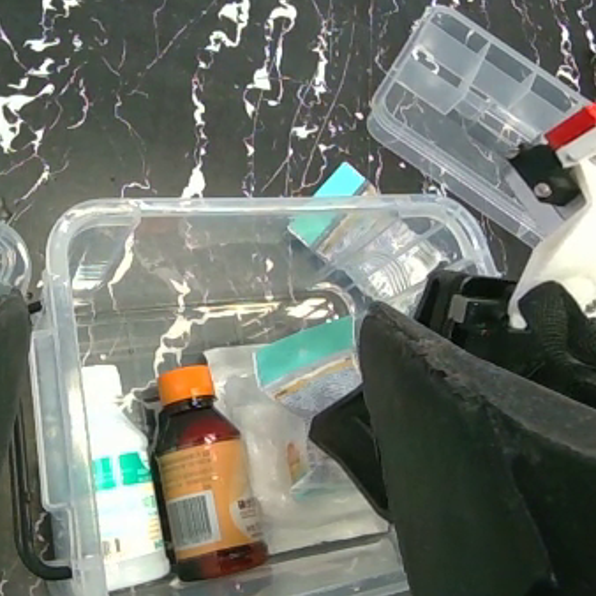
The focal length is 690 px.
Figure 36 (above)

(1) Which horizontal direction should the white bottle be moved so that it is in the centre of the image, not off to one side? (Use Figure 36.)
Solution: Right
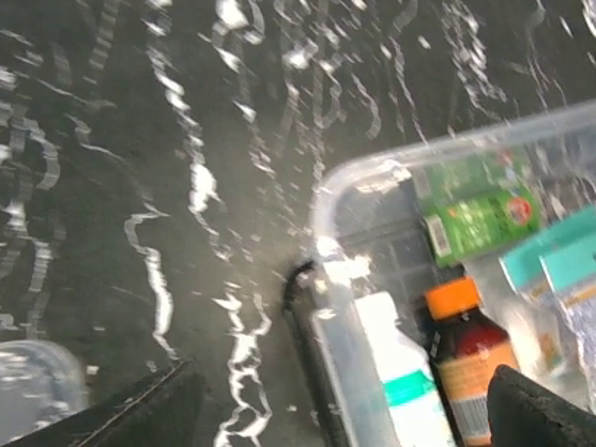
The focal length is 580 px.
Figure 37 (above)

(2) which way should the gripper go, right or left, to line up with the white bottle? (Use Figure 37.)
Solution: Right
